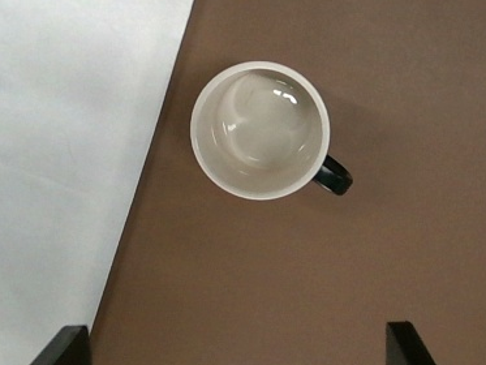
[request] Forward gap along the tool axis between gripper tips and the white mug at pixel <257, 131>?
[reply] 267 mm
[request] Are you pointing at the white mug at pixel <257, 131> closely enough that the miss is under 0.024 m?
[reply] No
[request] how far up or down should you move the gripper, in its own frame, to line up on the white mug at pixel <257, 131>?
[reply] 42 mm up
